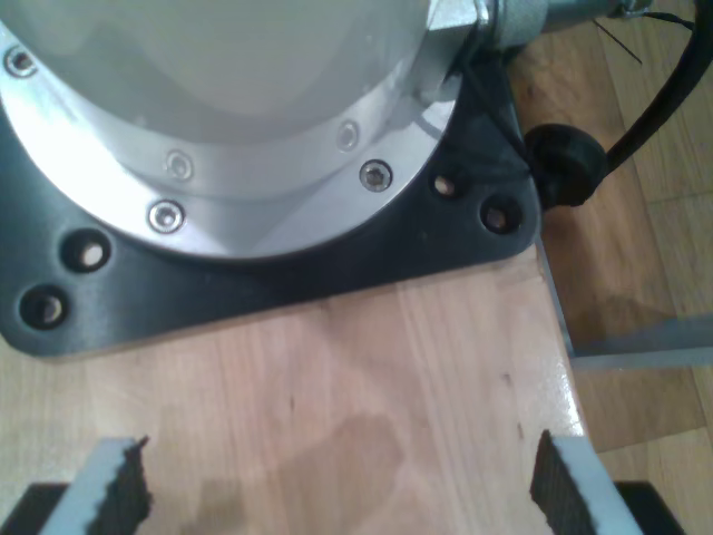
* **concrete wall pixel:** No concrete wall visible
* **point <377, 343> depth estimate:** 19 cm
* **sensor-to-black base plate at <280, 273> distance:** 17 cm
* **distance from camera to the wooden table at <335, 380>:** 18 cm
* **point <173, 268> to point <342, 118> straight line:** 8 cm
